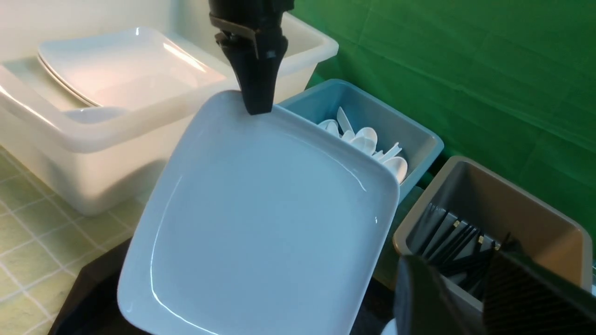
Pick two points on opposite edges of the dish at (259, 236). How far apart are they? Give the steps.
True size ≈ 20.2 cm
Opposite edges: (150, 195), (369, 278)
Size in pixels = sqrt((369 - 150)^2 + (278 - 195)^2) = 234 px
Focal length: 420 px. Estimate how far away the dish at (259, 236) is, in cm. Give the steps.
Distance = focal length * true size / size in pixels = 420 * 20.2 / 234 = 36.3 cm
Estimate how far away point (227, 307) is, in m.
0.364
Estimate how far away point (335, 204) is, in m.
0.380
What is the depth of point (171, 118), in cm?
47.6
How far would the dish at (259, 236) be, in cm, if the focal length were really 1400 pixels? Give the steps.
Distance = focal length * true size / size in pixels = 1400 * 20.2 / 234 = 120.9 cm
